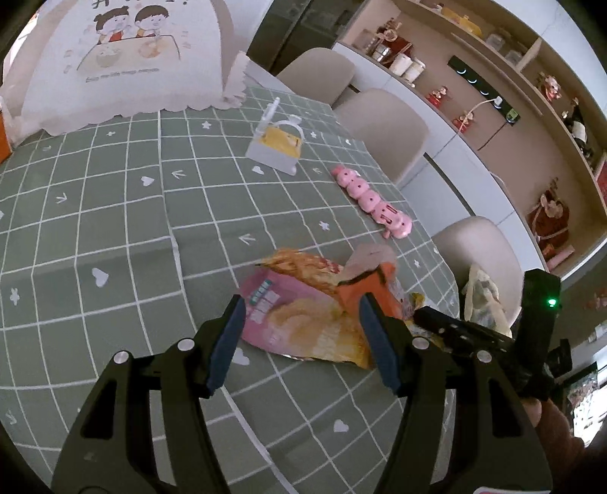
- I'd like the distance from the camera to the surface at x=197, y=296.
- 164 mm
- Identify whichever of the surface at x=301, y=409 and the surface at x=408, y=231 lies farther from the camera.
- the surface at x=408, y=231
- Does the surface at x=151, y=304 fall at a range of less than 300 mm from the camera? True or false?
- true
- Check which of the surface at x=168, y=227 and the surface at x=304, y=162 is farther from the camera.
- the surface at x=304, y=162
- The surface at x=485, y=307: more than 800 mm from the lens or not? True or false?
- false
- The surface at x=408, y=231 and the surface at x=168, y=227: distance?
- 306 mm
